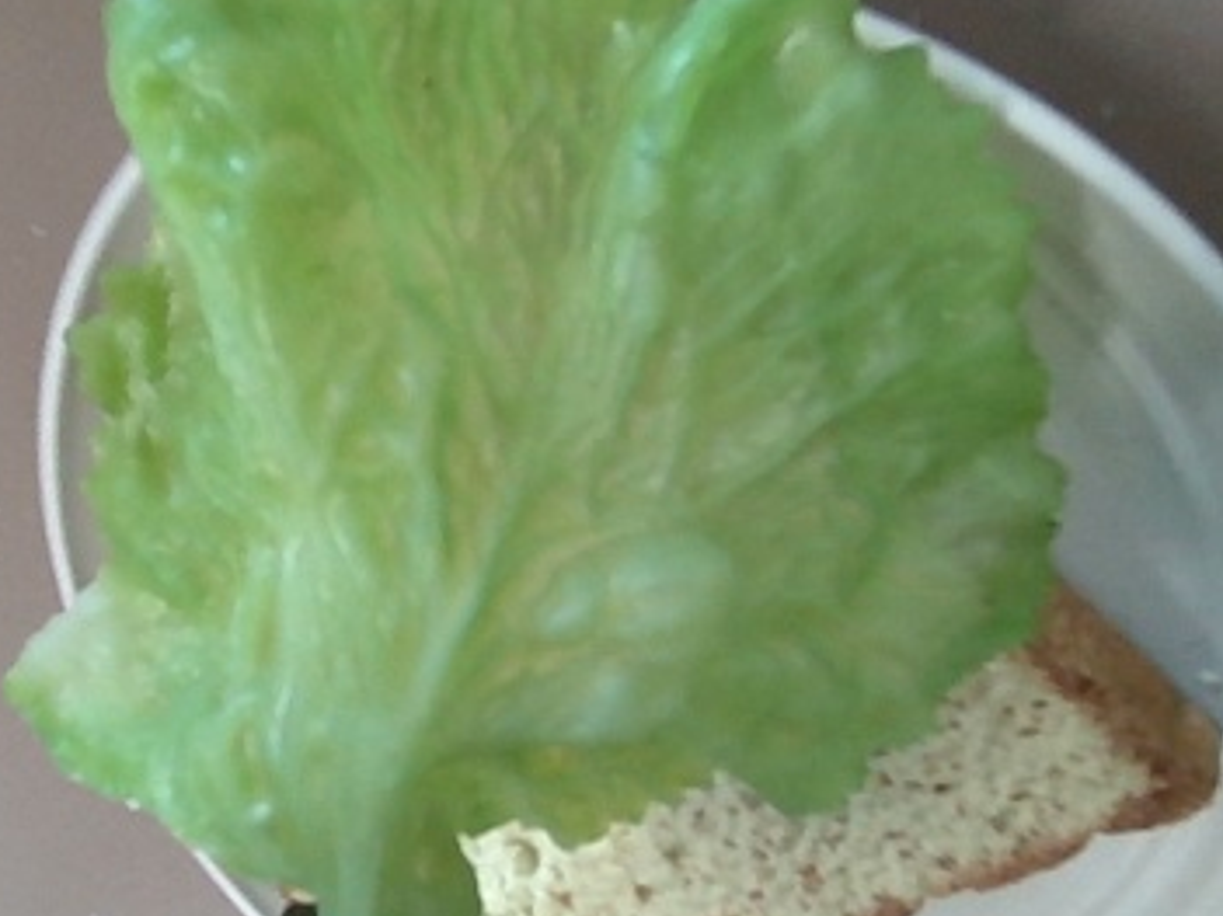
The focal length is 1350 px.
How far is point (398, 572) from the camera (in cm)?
12.3
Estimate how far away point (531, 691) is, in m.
0.13
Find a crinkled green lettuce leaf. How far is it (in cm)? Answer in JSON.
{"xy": [562, 374], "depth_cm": 12.1}
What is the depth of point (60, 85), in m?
0.23
